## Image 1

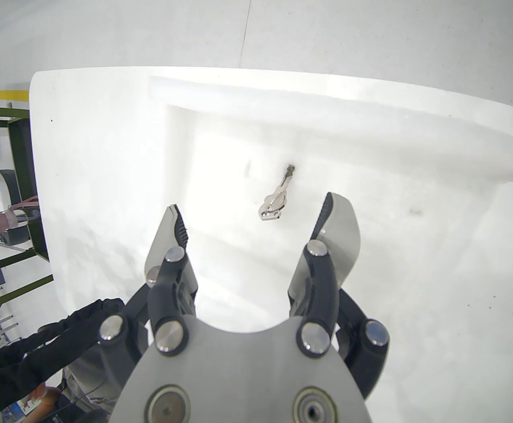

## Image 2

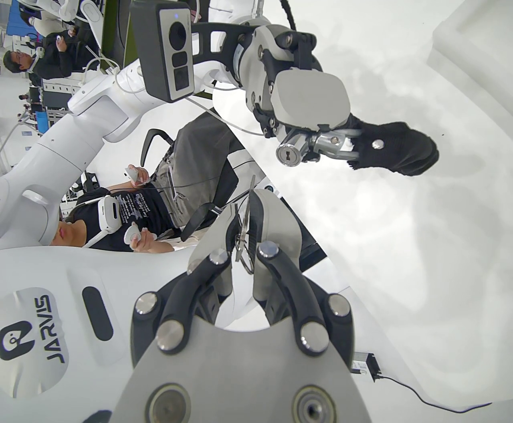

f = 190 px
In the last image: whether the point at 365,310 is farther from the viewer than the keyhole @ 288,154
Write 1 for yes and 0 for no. 1
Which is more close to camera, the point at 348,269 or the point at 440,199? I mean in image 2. The point at 440,199.
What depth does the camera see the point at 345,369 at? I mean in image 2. 5.2 centimetres.
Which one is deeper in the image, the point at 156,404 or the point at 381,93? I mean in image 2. The point at 381,93.
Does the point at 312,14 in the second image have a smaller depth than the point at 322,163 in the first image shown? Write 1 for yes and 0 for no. 0
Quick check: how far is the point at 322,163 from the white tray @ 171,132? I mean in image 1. 16.3 centimetres.
